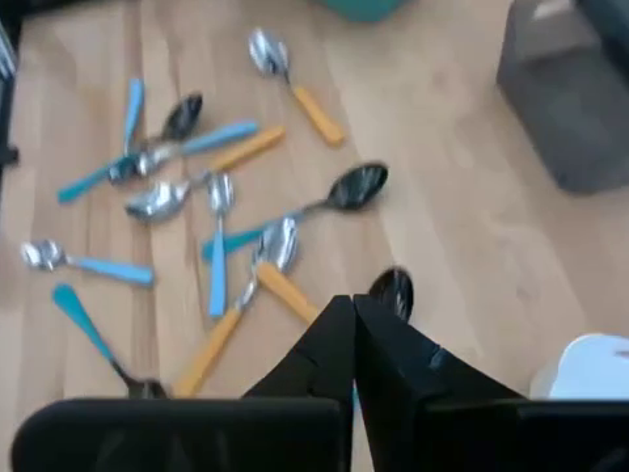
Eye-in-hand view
L/R of the silver spoon at (x=42, y=255) w.r.t. gripper: Left.
fingers to the blue spoon handle at (x=66, y=299) forward along the gripper's pointing direction: 27.9 cm.
the black spoon at (x=354, y=189) distance (gripper tips): 31.2 cm.
the silver spoon at (x=42, y=255) approach-axis distance ahead of gripper: 31.4 cm.
the blue spoon handle at (x=66, y=299) L/R of the jaws: Left.
